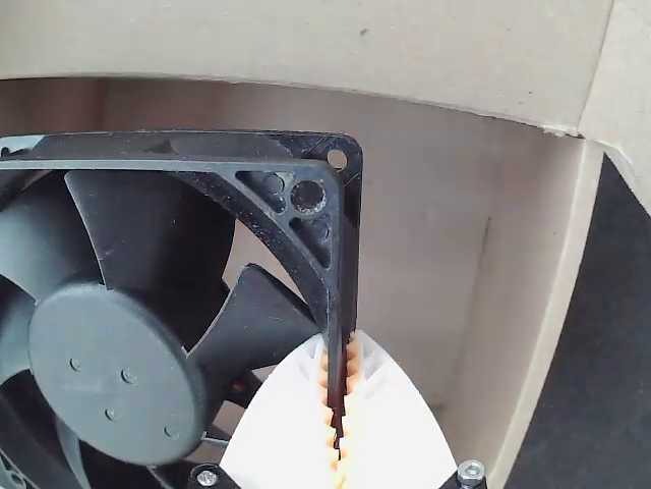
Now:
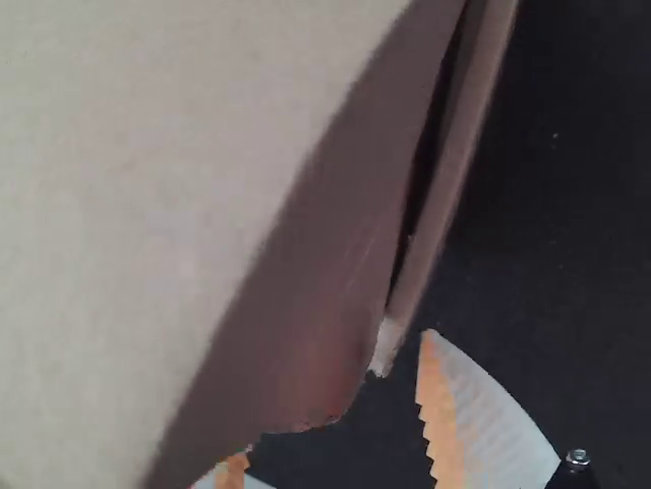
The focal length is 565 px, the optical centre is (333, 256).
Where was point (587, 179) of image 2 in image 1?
[570, 339]
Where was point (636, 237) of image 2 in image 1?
[609, 375]
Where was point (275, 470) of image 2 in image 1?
out of view
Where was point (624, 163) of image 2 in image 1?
[601, 320]
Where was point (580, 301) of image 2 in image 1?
[563, 430]
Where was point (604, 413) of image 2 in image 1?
out of view
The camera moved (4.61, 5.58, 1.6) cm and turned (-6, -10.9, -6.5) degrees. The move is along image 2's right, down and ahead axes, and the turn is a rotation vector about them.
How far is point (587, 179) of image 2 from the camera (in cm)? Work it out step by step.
In image 1: (570, 339)
Lens distortion: too large to triangulate
Estimated depth ≈ 18.5 cm
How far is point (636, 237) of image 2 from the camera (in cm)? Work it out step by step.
In image 1: (609, 375)
Lens distortion: too large to triangulate
Estimated depth ≈ 18.5 cm
